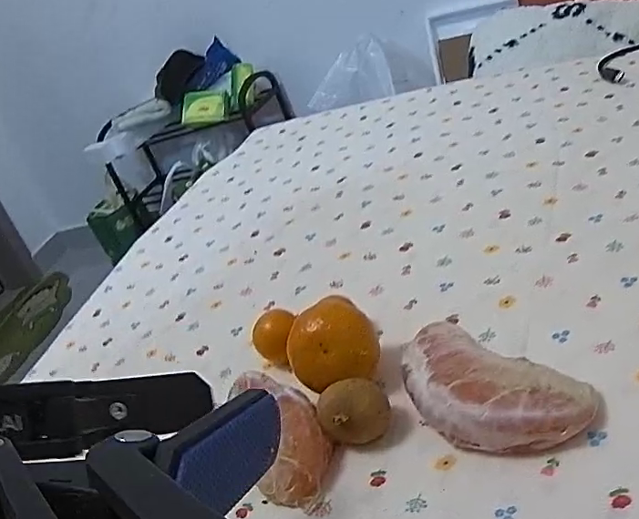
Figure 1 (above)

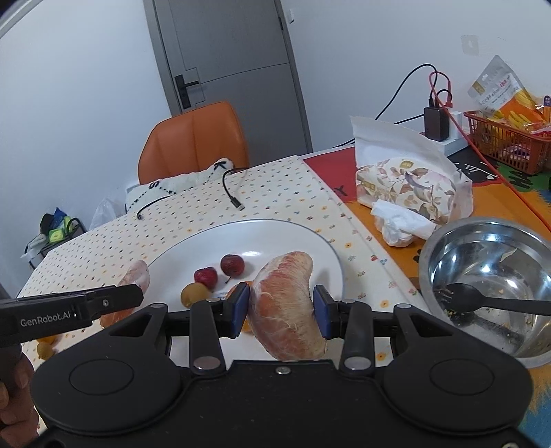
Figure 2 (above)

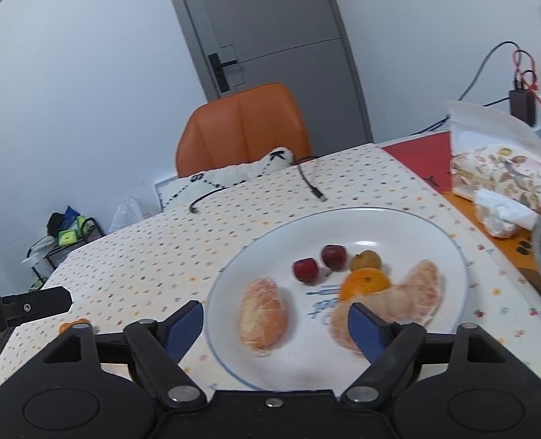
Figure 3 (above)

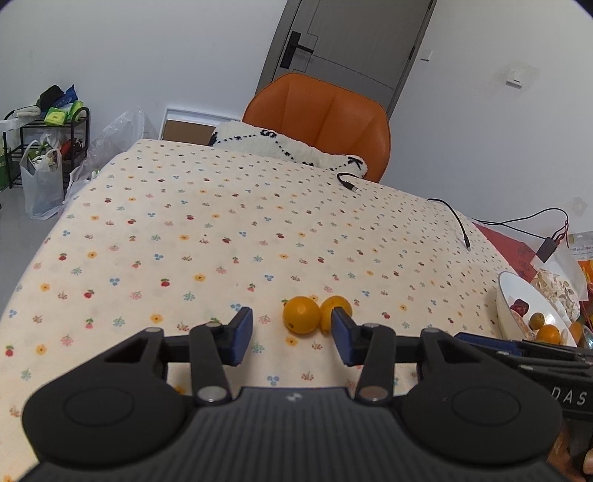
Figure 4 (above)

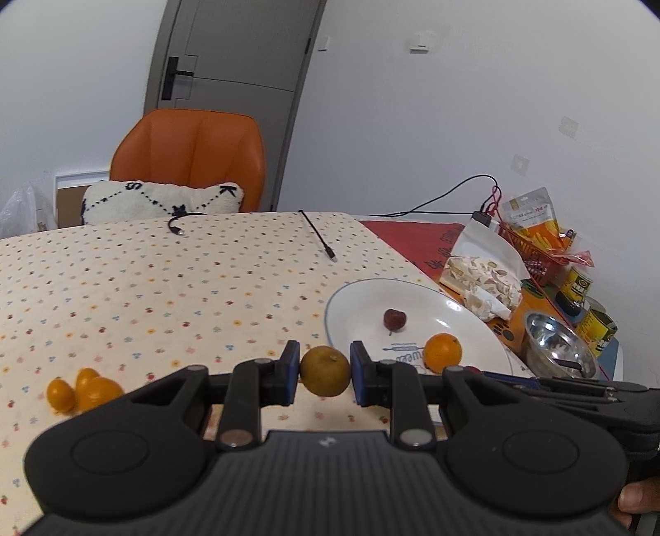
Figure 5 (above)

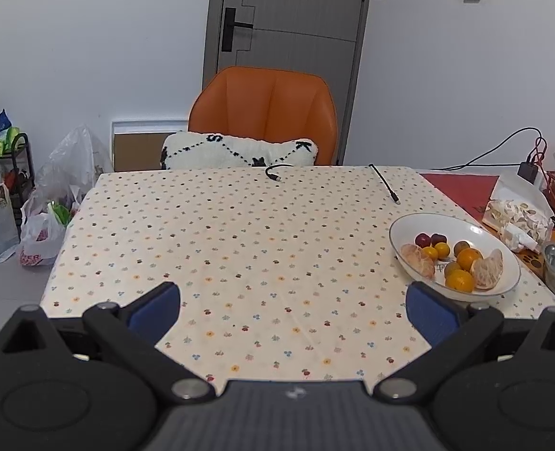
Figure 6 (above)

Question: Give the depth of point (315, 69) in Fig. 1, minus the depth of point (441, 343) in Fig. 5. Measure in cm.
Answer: 170.0

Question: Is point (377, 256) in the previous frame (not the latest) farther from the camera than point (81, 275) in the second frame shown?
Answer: Yes.

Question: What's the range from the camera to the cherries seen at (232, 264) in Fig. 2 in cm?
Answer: 25.3

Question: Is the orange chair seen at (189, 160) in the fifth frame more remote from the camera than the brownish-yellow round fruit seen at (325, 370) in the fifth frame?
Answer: Yes.

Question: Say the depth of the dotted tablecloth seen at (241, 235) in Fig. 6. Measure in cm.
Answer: 51.2

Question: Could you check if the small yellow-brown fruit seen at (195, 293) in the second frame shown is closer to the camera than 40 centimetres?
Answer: Yes.

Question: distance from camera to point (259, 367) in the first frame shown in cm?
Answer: 33.7

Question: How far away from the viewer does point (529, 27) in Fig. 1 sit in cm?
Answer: 86.3

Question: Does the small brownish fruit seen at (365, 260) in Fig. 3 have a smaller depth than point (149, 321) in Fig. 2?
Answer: No.

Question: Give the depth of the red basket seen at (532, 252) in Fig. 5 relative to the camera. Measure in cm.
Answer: 64.5

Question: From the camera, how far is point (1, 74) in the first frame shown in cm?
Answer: 247.4

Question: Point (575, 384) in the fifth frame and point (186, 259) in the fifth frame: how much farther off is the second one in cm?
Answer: 21.8

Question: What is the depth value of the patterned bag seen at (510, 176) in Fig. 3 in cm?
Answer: 24.4

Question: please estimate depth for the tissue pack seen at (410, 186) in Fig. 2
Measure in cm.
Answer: 25.9

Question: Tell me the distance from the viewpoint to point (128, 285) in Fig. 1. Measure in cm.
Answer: 48.4

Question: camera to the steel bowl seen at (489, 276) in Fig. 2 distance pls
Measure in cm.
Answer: 16.7

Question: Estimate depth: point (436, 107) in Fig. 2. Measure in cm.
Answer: 39.6

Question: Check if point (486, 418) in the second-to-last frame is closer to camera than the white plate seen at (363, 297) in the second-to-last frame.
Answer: Yes.

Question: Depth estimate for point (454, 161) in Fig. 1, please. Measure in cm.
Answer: 44.4

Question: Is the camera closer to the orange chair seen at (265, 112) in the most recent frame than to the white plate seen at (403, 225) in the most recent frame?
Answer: No.

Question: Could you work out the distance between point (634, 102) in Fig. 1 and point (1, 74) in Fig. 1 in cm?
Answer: 263.6

